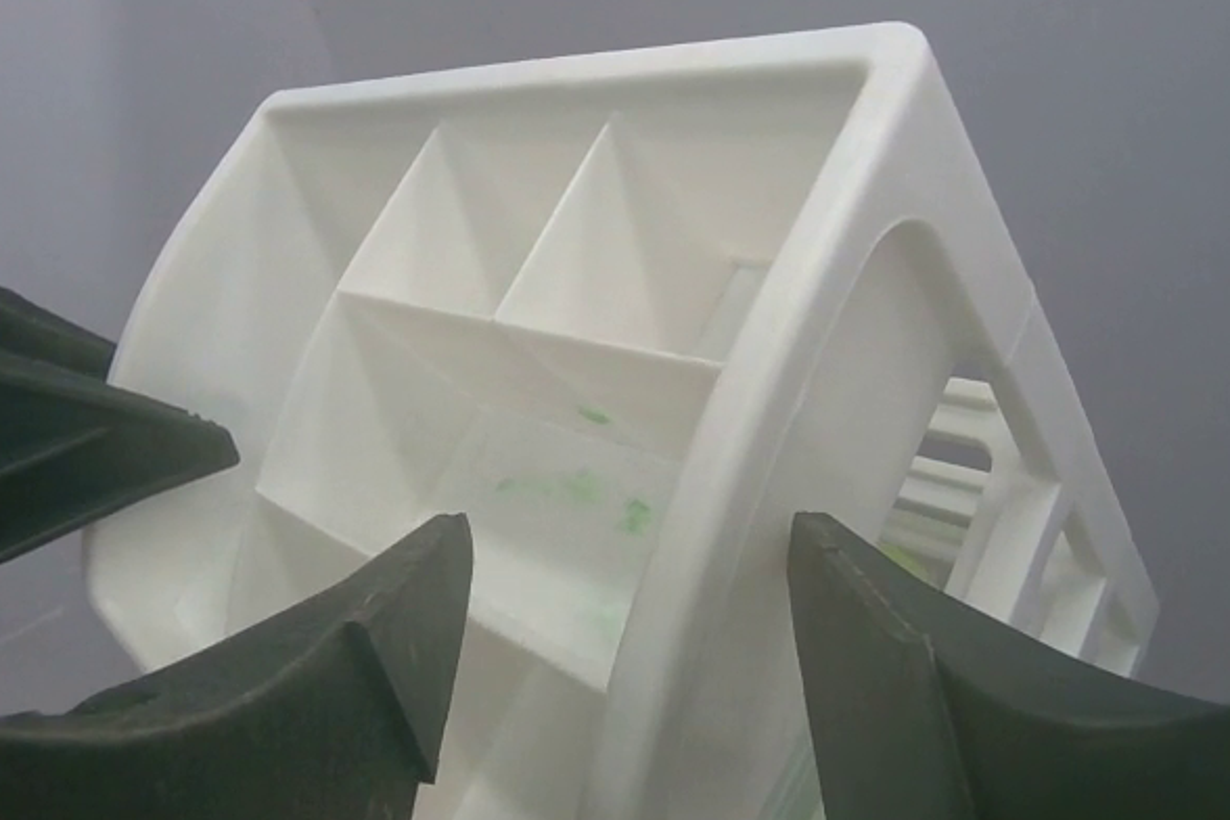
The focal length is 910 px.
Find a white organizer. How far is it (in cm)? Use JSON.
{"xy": [580, 298], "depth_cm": 20.5}
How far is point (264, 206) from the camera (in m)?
0.296
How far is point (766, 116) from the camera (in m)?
0.175
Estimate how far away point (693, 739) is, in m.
0.136
